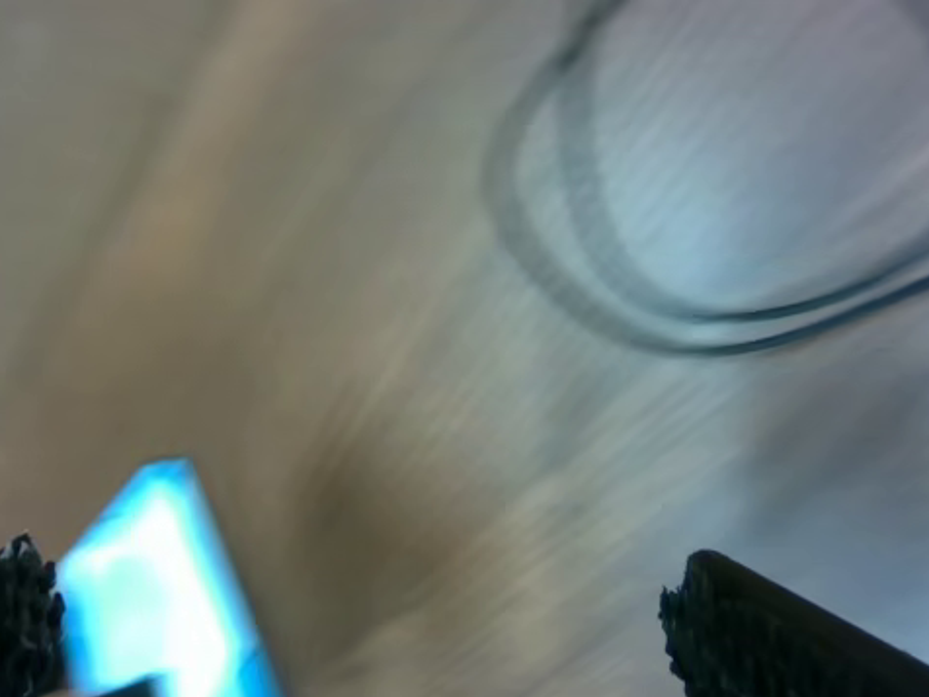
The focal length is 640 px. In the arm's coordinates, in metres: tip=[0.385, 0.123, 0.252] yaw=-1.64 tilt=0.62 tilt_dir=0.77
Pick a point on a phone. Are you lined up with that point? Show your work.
Phone: pixel (161, 631)
Spot straight below the gripper: (614, 406)
Error right in the picture ≈ -0.133 m
Error up in the picture ≈ -0.074 m
Picture right, in the arm's axes = (cos(yaw), sin(yaw)) = (cos(-1.64), sin(-1.64)) = (-0.069, -0.998)
Picture up, in the arm's axes = (-sin(yaw), cos(yaw)) = (0.998, -0.069)
Move = error right × picture right + error up × picture up = -0.133 × (-0.069, -0.998) + (-0.074) × (0.998, -0.069) = (-0.065, 0.138) m
Goal = tip + move = (0.385, 0.123) + (-0.065, 0.138) = (0.320, 0.261) m
Distance to move = √((-0.065)² + 0.138²) = 0.153 m
Lined up (within 0.02 m)? 0.153 ≥ 0.02, so no
